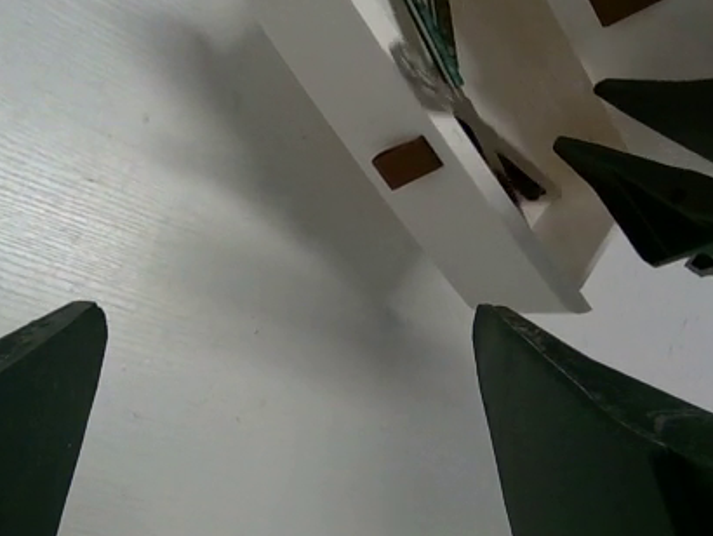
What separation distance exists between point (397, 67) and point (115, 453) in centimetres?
25.9

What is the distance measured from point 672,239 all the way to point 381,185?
0.158 metres

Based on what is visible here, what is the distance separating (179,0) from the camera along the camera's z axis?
1.385 ft

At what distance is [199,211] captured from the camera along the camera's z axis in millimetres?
420

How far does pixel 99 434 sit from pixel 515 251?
0.830 feet

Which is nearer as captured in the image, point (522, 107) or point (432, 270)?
point (522, 107)

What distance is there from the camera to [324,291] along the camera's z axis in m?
0.473

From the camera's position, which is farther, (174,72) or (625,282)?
(625,282)

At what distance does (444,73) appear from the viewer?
42.2 centimetres

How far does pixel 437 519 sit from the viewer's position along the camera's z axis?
519mm

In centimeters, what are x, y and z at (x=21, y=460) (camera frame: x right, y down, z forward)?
(-5.4, 3.1, 10.8)

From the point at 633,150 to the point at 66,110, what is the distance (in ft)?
1.120

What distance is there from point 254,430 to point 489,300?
0.554ft

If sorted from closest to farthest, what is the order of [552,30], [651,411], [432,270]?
[651,411]
[552,30]
[432,270]

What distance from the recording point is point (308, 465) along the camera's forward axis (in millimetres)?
455

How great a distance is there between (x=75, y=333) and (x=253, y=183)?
1.054ft

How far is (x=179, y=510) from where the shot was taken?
1.307 feet

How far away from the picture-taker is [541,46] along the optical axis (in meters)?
0.445

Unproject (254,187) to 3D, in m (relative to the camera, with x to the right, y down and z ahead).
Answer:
(-0.067, -0.053, 0.445)

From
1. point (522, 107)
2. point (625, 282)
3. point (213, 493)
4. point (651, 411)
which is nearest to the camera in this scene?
point (651, 411)

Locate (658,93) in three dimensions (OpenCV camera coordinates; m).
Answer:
(0.144, -0.084, 0.332)

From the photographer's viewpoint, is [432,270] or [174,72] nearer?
[174,72]

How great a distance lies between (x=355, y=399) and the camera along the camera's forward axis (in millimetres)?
481
